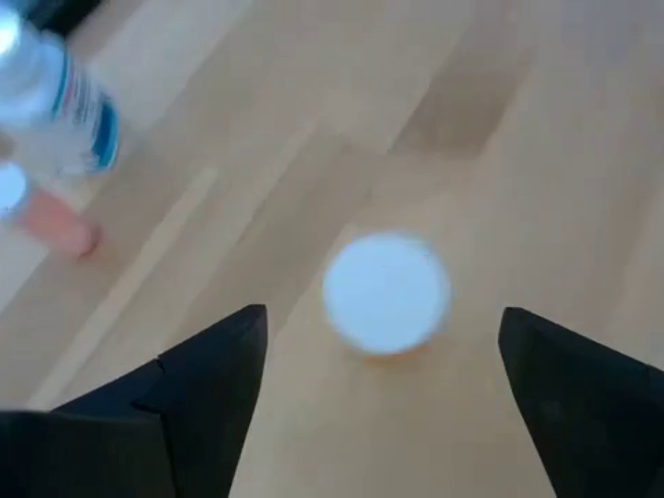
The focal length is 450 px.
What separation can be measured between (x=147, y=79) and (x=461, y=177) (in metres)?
0.21

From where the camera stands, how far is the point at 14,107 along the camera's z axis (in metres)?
0.22

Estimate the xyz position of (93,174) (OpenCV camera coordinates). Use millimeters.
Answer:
(-143, -44, 270)

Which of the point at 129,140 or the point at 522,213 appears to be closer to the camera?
the point at 522,213

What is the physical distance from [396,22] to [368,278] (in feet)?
0.68

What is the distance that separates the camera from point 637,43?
27.0 centimetres

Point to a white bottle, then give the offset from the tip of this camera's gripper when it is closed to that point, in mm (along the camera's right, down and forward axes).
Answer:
(36, 85), offset (-154, -98, 107)

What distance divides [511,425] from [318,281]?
11.5cm

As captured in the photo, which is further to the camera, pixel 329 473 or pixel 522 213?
pixel 522 213

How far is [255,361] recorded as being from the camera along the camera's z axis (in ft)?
0.32

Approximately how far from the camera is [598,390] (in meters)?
0.07

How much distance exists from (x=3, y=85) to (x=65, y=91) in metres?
0.03

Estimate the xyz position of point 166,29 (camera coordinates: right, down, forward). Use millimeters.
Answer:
(-114, -151, 311)

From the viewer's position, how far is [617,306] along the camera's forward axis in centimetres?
21.6

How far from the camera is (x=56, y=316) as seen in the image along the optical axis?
244 mm

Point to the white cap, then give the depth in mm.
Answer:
(383,292), 163 mm

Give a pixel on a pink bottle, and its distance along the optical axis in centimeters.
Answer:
[36,215], 21.3 centimeters

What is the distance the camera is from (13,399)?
9.06 inches

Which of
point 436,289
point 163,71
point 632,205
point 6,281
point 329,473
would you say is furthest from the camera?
point 163,71

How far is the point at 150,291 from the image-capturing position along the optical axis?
0.24 meters
